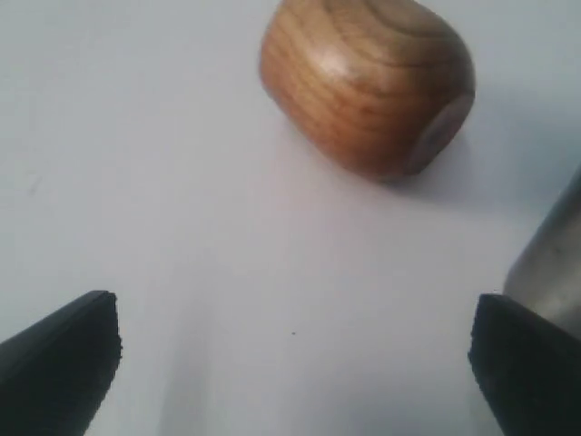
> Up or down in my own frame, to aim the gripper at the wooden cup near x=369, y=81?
up
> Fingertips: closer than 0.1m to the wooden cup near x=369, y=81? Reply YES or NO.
YES
